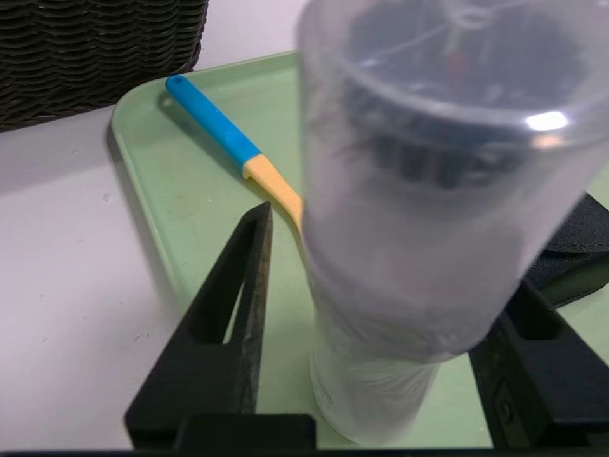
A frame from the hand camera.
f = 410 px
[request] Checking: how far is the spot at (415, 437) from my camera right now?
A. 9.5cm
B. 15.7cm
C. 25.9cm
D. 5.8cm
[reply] B
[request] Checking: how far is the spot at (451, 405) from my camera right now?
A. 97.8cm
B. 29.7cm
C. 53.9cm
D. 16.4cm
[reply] D
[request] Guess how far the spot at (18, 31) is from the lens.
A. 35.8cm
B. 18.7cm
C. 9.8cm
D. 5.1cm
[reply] B
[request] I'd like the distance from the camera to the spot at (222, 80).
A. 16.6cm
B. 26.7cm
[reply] B
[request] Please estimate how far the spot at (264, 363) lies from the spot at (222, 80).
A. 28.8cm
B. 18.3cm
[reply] B
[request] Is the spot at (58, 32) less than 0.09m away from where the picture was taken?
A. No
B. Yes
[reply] A
